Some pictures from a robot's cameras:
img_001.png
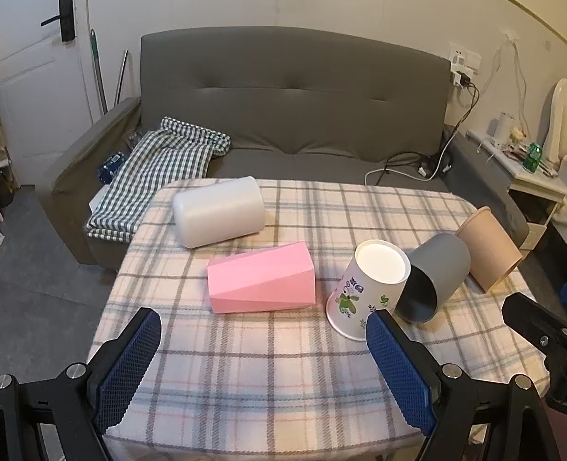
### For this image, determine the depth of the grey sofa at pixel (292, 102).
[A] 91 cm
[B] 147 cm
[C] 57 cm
[A] 91 cm

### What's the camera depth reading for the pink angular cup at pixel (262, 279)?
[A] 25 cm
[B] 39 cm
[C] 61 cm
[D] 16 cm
[A] 25 cm

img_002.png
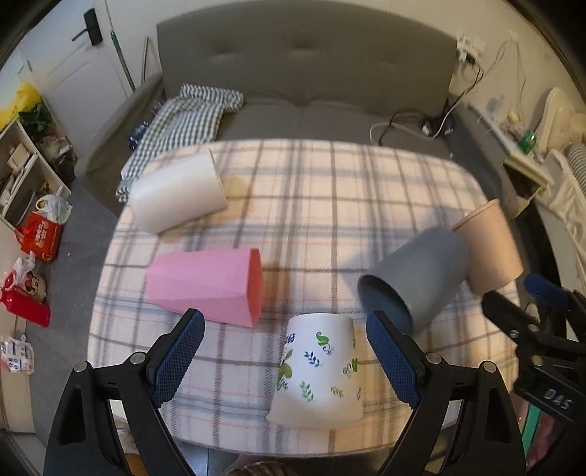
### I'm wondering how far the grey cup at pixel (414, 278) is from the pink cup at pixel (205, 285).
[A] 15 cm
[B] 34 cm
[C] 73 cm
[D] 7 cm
[A] 15 cm

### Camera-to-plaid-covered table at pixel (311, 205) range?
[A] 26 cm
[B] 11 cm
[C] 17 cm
[A] 26 cm

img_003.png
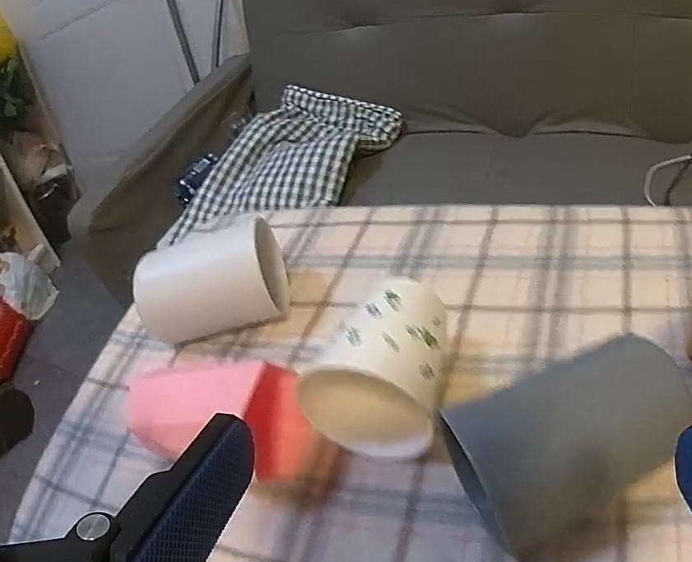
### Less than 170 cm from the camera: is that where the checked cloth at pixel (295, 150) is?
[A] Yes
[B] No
[A] Yes

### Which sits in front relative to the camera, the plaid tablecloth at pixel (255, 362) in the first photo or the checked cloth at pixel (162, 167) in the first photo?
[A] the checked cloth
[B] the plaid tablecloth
[B] the plaid tablecloth

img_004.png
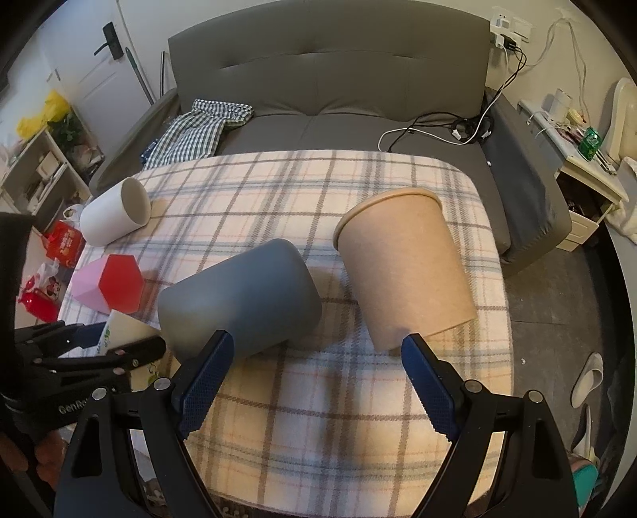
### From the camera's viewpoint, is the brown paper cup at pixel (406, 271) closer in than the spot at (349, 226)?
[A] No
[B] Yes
[B] Yes

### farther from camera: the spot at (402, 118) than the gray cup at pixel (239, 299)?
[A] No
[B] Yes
[B] Yes

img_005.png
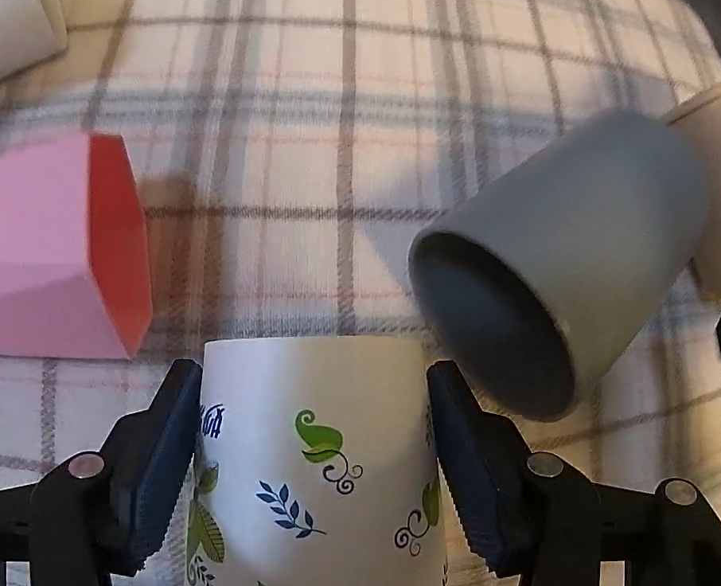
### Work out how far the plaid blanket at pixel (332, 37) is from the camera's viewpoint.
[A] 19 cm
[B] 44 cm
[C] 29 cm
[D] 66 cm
[A] 19 cm

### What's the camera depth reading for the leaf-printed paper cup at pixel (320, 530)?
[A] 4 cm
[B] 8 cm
[B] 8 cm

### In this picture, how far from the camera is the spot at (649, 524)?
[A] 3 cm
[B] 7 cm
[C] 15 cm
[B] 7 cm

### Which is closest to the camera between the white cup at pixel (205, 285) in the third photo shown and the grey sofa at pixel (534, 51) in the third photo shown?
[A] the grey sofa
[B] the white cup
[B] the white cup

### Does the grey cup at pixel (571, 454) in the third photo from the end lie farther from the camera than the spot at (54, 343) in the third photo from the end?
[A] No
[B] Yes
[A] No

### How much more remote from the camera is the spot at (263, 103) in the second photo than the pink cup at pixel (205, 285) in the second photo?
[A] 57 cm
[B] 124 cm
[A] 57 cm

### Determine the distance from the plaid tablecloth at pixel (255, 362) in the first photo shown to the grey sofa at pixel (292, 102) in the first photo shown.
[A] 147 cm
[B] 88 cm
[B] 88 cm

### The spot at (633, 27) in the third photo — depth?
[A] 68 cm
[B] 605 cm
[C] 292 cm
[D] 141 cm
[A] 68 cm

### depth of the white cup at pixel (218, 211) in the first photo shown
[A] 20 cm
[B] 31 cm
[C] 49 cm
[B] 31 cm

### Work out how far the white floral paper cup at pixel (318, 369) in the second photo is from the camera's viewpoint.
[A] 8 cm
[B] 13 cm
[B] 13 cm

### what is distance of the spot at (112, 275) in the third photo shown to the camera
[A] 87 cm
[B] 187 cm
[A] 87 cm

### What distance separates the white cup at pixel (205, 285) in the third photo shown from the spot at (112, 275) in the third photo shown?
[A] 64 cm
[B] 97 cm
[A] 64 cm

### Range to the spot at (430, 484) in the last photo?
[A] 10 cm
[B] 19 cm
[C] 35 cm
[A] 10 cm

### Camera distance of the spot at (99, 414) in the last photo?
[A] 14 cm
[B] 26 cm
[A] 14 cm

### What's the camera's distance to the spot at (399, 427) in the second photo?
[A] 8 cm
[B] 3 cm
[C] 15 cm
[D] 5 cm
[C] 15 cm

